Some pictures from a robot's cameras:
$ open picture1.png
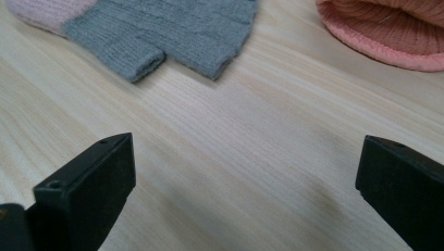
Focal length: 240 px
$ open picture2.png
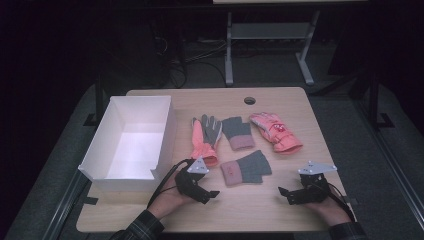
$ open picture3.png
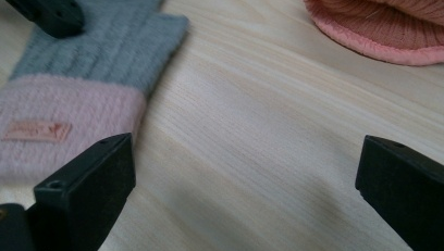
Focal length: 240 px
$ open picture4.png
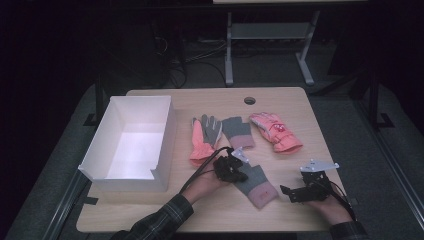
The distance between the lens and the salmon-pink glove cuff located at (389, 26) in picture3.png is 13.7cm.
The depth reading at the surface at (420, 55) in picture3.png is 13.8cm.
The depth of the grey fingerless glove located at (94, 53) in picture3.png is 14.4cm.
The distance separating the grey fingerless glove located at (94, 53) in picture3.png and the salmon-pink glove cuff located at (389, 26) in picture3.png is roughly 17.7cm.
